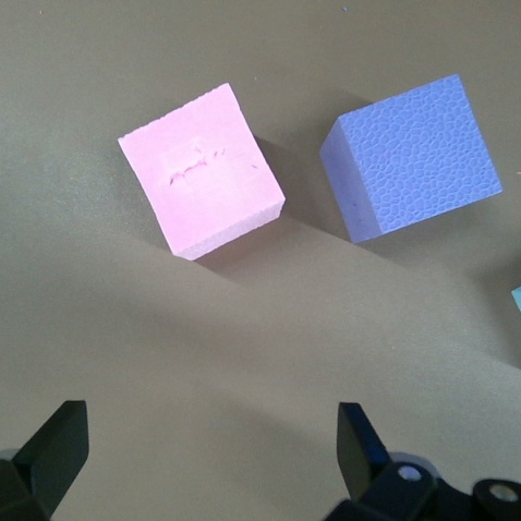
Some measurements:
Prompt: how far left-right is the light blue block at (406, 158) relative to the hand
Report lengths in mm.
Response: 88 right

Prompt: Which ways, and how much each, should the gripper shift so its fingertips land on the pink block at (205, 174), in mm?
Response: 6 left / 102 up / 45 forward

Prompt: How should the TCP move vertically in its camera image, up or down, to point straight at the light blue block at (406, 158)?
Response: up

Prompt: By how much should the gripper move forward to bring its tips level with the light blue block at (406, 158), in mm?
Response: 41

